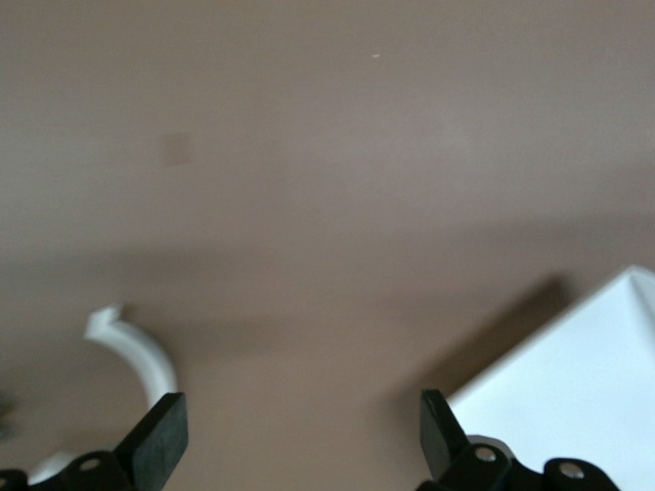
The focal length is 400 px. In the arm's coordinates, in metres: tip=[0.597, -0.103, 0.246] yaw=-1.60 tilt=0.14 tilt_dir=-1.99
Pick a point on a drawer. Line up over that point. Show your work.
Drawer: at (583, 389)
Spot straight below the gripper: (289, 276)
Error right in the image ~ 0.335 m
Error up in the image ~ -0.144 m
Image right, in the arm's axes = (cos(yaw), sin(yaw)) = (cos(-1.60), sin(-1.60)) = (-0.029, -1.000)
Image up, in the arm's axes = (-sin(yaw), cos(yaw)) = (1.000, -0.029)
Move = error right * image right + error up * image up = 0.335 * (-0.029, -1.000) + (-0.144) * (1.000, -0.029) = (-0.154, -0.331) m
Goal = tip + move = (0.597, -0.103) + (-0.154, -0.331) = (0.443, -0.434) m
Distance to move = sqrt((-0.154)**2 + (-0.331)**2) = 0.365 m
Lined up already (within 0.02 m)? 0.365 >= 0.02, so no
